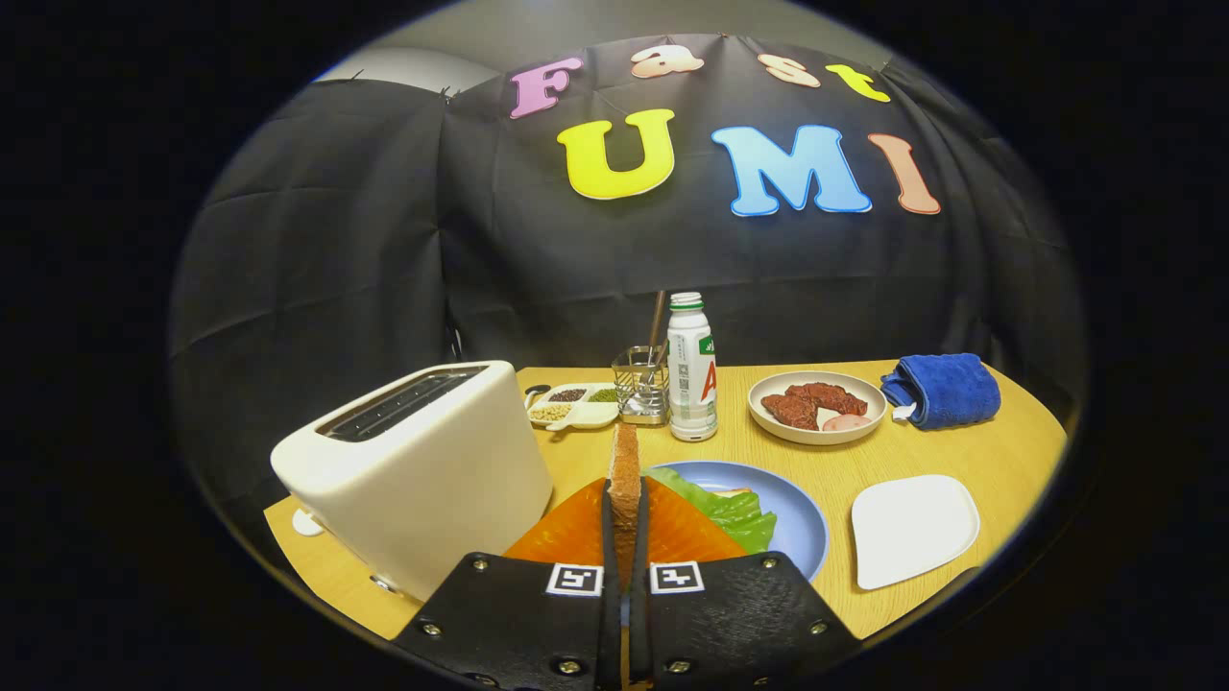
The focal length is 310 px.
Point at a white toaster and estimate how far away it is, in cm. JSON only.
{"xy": [423, 460], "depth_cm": 13.3}
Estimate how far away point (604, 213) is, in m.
0.685
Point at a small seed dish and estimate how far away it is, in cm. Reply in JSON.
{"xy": [573, 405], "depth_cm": 50.9}
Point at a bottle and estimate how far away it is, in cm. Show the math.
Position in the image: (690, 369)
Edges: (669, 368), (715, 366)
Size in the image = sqrt((715 - 669)^2 + (368 - 366)^2) = 46 px
True size: about 5.6 cm
Depth = focal length * true size / size in the image = 310 * 5.6 / 46 = 37.7 cm
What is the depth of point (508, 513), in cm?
20.1
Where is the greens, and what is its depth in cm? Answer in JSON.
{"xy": [735, 510], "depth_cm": 21.9}
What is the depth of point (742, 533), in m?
0.195
